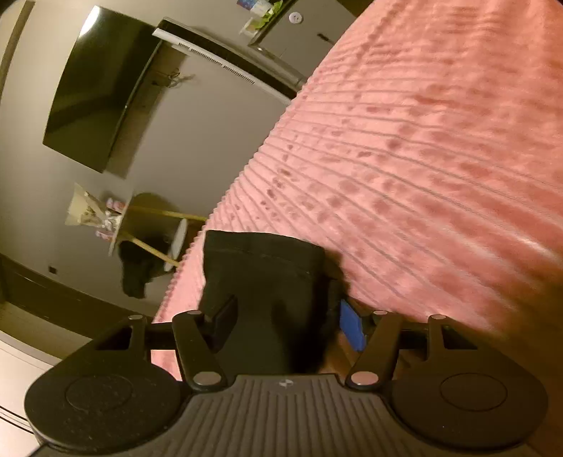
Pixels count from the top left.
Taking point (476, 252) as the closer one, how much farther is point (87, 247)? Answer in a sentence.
Seen from the camera, point (87, 247) lies further off than point (476, 252) by about 1758 millimeters.
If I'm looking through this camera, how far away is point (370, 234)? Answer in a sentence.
From where the picture was taken, point (370, 234) is about 138 millimeters away.
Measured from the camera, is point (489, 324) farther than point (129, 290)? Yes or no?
no
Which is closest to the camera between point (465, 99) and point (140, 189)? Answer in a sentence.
In the depth comparison of point (465, 99) and point (140, 189), the closer one is point (465, 99).
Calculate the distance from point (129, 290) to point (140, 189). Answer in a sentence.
The real-world distance between point (129, 290) and point (140, 189) is approximately 770 millimeters.
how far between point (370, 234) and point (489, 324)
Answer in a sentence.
The vector from point (370, 234) to point (489, 324) has a length of 79 millimeters.
